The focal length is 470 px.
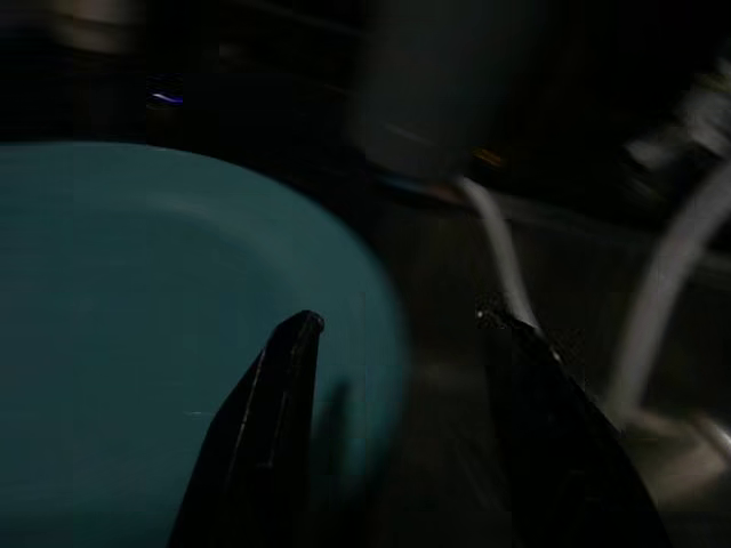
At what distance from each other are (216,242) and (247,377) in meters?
0.13

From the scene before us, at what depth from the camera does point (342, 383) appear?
15.1cm

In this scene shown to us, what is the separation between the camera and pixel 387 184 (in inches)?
13.14

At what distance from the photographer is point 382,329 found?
0.17 meters

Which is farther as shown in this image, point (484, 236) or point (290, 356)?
point (484, 236)

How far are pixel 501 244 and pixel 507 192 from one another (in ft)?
0.14

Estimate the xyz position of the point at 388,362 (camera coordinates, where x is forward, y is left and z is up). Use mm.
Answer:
(160, -7, -30)

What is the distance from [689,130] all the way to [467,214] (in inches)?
8.50

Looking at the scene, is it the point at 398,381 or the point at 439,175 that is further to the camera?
the point at 439,175

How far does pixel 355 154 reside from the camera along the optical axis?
0.34m

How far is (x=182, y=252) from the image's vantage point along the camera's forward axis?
7.46 inches

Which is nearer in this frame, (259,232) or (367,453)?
(367,453)

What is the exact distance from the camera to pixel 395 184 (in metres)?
0.34

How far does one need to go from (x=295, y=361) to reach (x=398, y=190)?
0.27 metres

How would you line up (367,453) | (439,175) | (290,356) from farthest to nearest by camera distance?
(439,175), (367,453), (290,356)

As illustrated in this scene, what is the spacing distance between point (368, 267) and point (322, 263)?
2.0 cm

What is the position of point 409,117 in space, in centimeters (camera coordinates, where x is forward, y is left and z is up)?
(31.3, -2.7, 10.7)

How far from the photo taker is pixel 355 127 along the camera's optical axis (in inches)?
14.11

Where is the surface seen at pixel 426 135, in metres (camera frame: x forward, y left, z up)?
(0.319, -0.039, 0.096)

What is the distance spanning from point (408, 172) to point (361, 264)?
0.16m

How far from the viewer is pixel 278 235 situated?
20.5 cm

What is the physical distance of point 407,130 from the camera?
0.32 meters

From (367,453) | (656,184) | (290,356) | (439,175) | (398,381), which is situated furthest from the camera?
(656,184)
